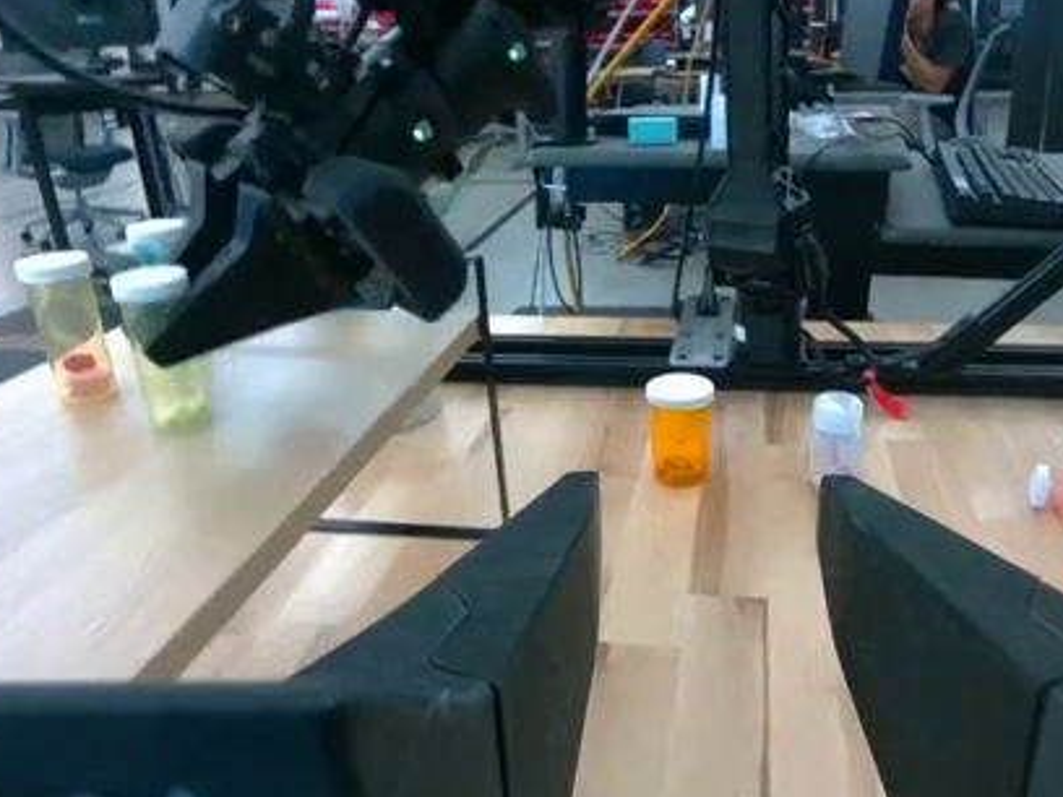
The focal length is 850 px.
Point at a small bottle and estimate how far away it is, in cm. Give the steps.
Location: (50, 274)
Edges: (51, 254), (80, 400)
Size in the image = sqrt((80 - 51)**2 + (400 - 254)**2) = 149 px
Real size ~ 6.3 cm
Depth = focal length * real size / size in the image = 850 * 6.3 / 149 = 35.9 cm
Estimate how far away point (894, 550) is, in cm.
8.1
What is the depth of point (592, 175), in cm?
103.2
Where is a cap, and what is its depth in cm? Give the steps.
Location: (676, 391)
Edges: (647, 391), (712, 391)
Size in the image = 712 - 647 = 65 px
Real size ~ 4.3 cm
Depth = focal length * real size / size in the image = 850 * 4.3 / 65 = 56.2 cm
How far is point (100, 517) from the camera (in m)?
0.28
